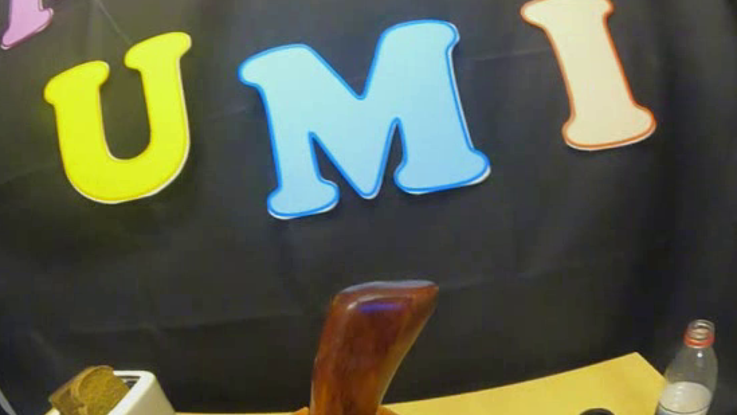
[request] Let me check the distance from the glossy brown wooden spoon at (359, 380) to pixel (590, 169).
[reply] That's roughly 26.3 inches.
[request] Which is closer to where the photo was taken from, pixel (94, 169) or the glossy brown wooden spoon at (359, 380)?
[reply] The glossy brown wooden spoon at (359, 380) is nearer the lens.
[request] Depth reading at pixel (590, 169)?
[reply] The depth is 25.6 inches.
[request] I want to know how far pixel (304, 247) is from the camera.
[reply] Maybe 28.0 inches.
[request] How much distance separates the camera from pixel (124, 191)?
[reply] Around 28.2 inches.
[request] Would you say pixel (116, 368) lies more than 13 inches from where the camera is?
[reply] yes
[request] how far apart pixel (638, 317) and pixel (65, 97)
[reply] That's roughly 47.7 inches.
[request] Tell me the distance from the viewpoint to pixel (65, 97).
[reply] It's about 27.5 inches away.
